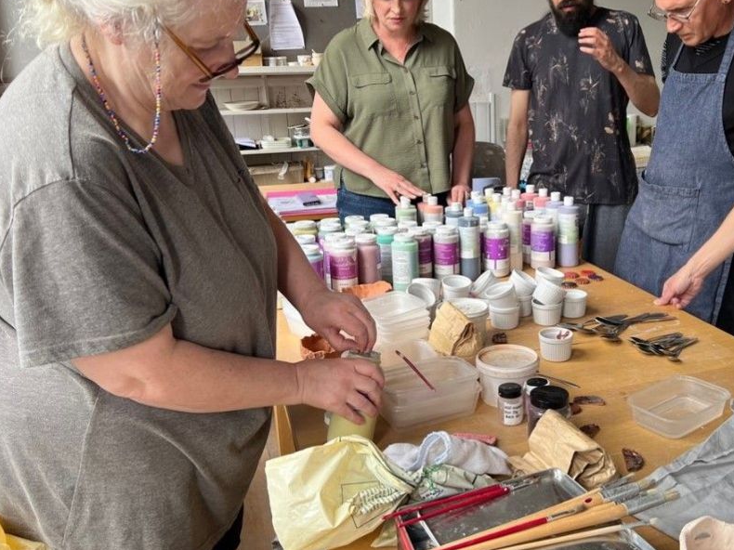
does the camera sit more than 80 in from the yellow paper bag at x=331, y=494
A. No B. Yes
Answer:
A. No
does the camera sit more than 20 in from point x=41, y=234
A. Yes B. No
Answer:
A. Yes
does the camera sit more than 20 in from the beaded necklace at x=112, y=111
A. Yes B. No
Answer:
A. Yes
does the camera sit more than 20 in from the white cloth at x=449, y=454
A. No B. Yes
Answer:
B. Yes
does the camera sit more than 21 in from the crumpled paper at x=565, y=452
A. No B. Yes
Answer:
B. Yes
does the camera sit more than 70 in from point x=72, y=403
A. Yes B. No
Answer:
B. No
